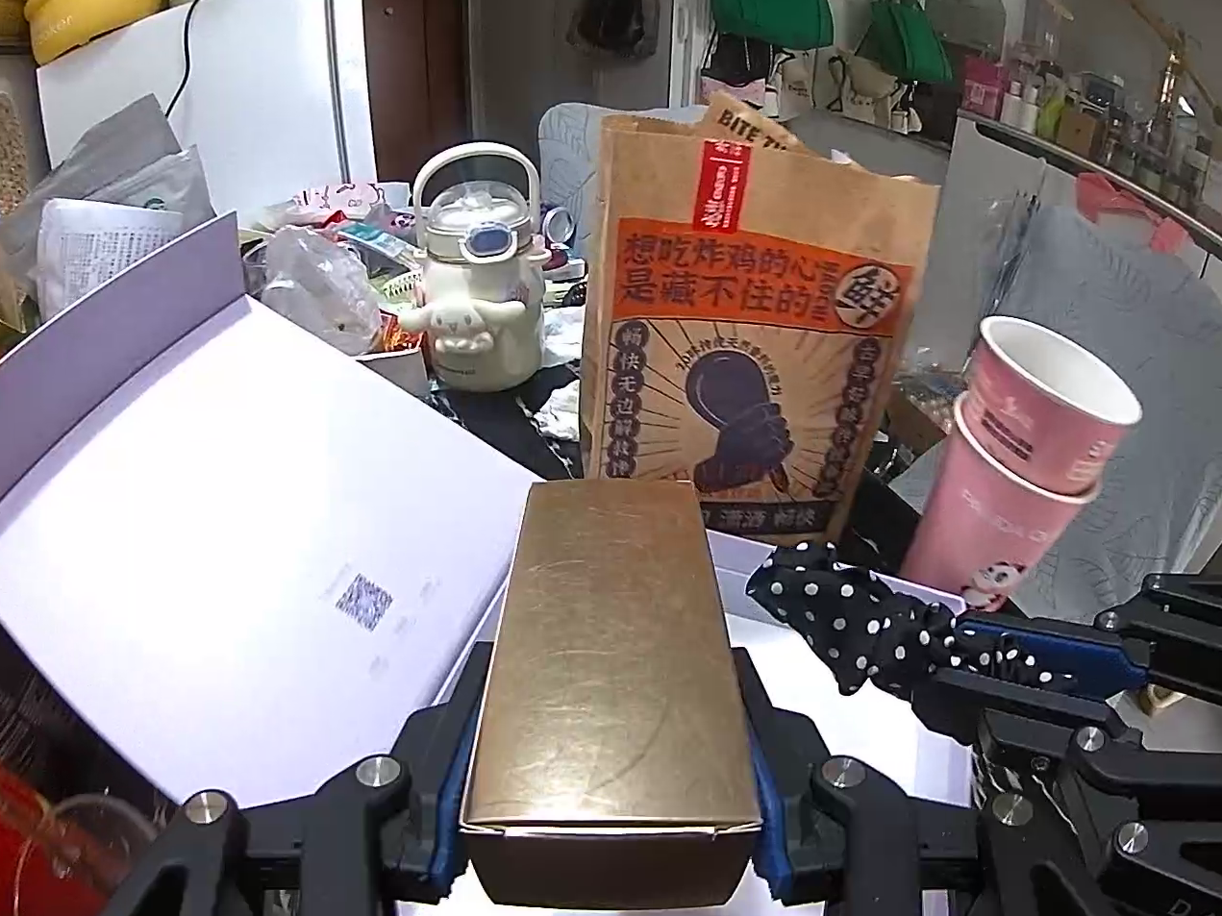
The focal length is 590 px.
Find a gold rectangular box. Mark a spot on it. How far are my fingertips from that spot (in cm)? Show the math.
Where the fingertips would meet: at (603, 660), depth ≈ 13.1 cm
Gold rectangular box: at (609, 781), depth ≈ 8.0 cm
Ahead = object depth - fingertip depth = 8.0 - 13.1 = -5.1 cm
Right of the fingertips ≈ 0.1 cm
Down from the fingertips ≈ 0.5 cm
Total distance = sqrt(ahead^2 + right^2 + down^2) = sqrt((-5.1)^2 + 0.1^2 + 0.5^2) = 5.1 cm
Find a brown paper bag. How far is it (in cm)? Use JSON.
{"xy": [753, 279], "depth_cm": 23.2}
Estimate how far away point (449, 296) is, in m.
0.396
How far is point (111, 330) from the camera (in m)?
0.198
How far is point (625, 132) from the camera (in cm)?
18.7
